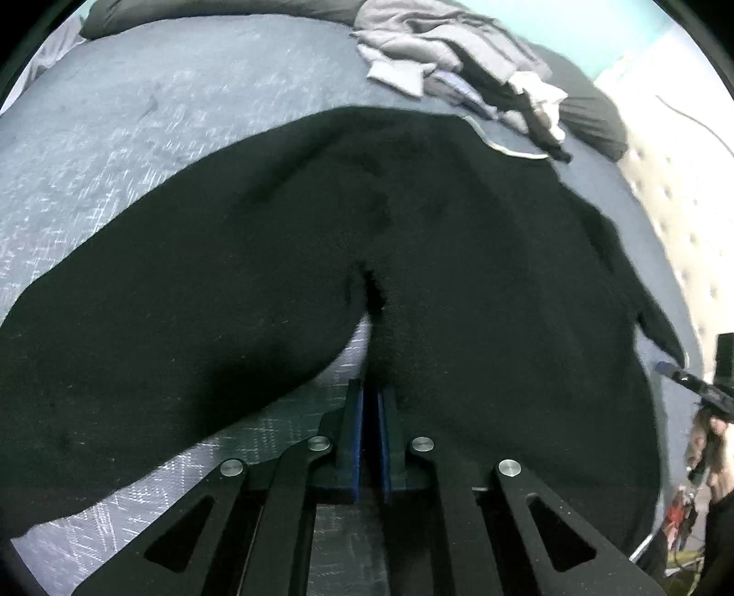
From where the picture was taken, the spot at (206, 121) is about 17 centimeters away.
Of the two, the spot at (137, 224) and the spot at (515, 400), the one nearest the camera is the spot at (137, 224).
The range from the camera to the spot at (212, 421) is 12 centimeters.
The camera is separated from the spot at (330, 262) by 16 centimeters.
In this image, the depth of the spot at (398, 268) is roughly 18 centimeters.
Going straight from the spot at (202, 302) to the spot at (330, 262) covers 7 centimeters.
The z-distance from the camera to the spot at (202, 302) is 13 centimeters.
